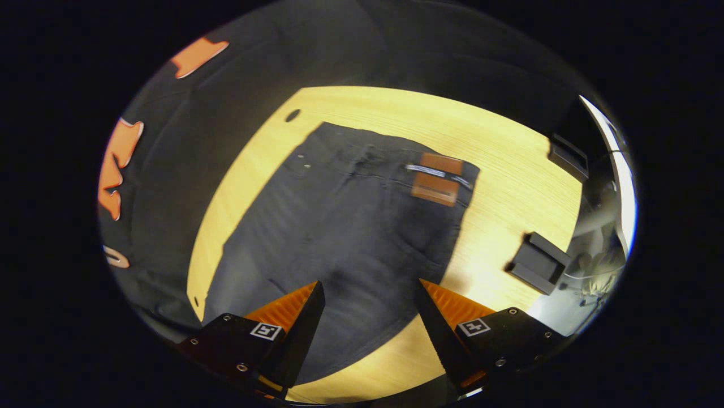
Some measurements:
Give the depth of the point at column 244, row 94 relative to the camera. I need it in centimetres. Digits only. 30.7
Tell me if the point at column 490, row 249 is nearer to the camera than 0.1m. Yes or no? no
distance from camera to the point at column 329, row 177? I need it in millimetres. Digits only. 261
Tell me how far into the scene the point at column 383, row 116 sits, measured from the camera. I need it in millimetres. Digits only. 284
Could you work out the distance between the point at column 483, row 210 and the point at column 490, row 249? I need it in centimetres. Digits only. 5.2
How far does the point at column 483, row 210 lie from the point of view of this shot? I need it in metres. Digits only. 0.178
